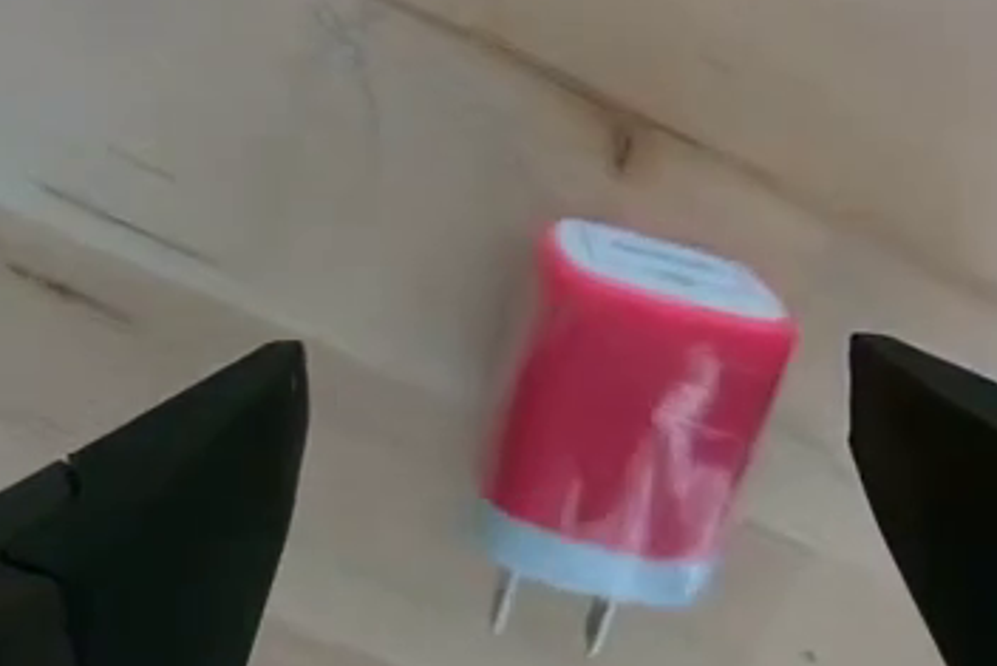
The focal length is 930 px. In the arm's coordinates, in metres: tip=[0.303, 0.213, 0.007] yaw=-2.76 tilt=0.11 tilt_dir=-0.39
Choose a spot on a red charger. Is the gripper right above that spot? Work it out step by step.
Red charger: pixel (630, 423)
Where the gripper would land: (601, 386)
Gap right in the picture: about 0.003 m
Gap up in the picture: about -0.001 m
Picture right, in the arm's axes = (cos(yaw), sin(yaw)) = (cos(-2.76), sin(-2.76)) = (-0.928, -0.372)
Picture up, in the arm's axes = (-sin(yaw), cos(yaw)) = (0.372, -0.928)
Move = gap right * picture right + gap up * picture up = 0.003 * (-0.928, -0.372) + (-0.001) * (0.372, -0.928) = (-0.003, 0.000) m
New position = tip + move = (0.303, 0.213) + (-0.003, 0.000) = (0.300, 0.213) m
Length of the move = sqrt((-0.003)^2 + 0.000^2) = 0.003 m
Lined up (within 0.02 m)? 0.003 < 0.02, so yes
